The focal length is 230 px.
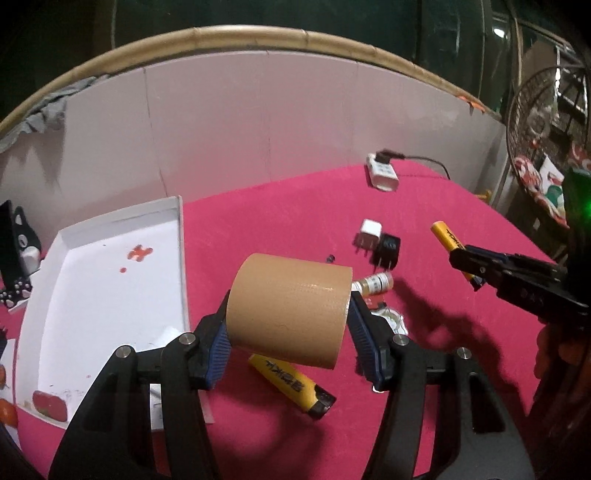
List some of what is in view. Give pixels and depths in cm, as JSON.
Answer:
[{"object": "white box", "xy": [102, 295], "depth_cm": 20.9}, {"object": "brown tape roll", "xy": [290, 309], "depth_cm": 8.3}]

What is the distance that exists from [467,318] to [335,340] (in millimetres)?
237

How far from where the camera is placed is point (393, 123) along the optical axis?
48.1 centimetres

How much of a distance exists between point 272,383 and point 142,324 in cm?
14.9

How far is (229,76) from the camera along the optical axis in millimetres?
276

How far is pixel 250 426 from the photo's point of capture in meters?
0.134

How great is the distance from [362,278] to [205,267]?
0.182m

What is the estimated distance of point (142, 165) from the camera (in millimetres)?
292

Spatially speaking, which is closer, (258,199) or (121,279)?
(121,279)

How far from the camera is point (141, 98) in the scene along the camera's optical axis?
0.754 ft

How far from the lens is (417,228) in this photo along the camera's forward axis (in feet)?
1.086

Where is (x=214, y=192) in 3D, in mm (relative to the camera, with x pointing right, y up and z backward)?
(-140, 89, -385)

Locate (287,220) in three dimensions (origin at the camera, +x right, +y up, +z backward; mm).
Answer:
(-7, 31, -334)

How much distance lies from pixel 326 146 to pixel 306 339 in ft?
1.421

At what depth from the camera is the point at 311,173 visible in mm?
461

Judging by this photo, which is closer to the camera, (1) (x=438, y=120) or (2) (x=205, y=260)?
(2) (x=205, y=260)

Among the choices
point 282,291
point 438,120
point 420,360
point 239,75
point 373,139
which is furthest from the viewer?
point 438,120

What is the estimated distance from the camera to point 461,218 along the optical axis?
0.357 m
